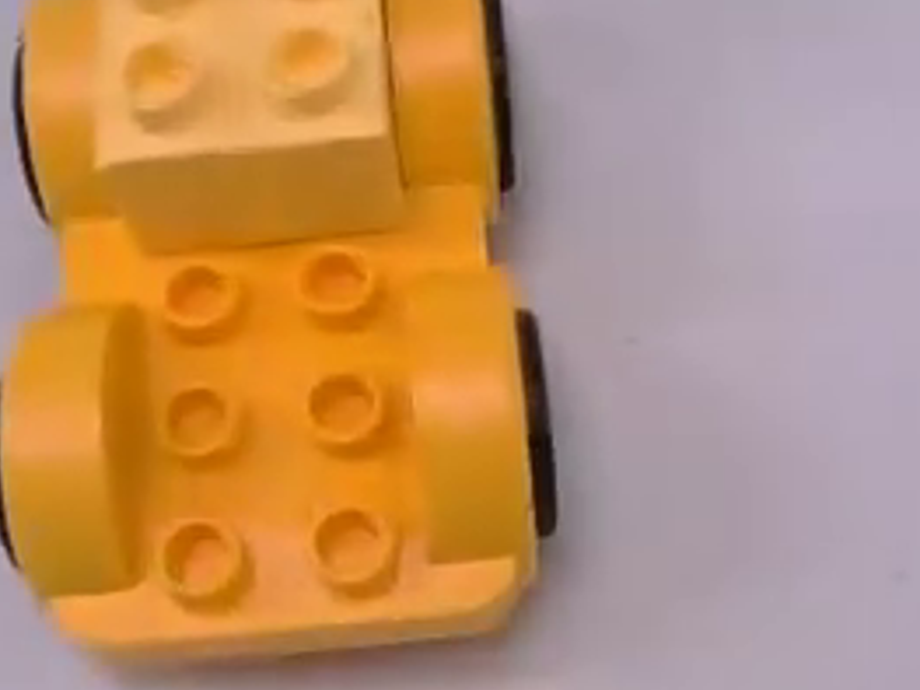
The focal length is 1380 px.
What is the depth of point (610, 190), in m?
0.186
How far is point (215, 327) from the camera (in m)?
0.151
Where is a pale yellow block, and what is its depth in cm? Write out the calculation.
Location: (246, 64)
Edges: (102, 84), (387, 58)
Span in the image = √((387 - 102)² + (84 - 58)²) = 286 px
True span ≈ 3.1 cm
Depth = focal length × true span / span in the image = 1380 × 3.1 / 286 = 15.0 cm
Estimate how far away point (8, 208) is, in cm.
19.0
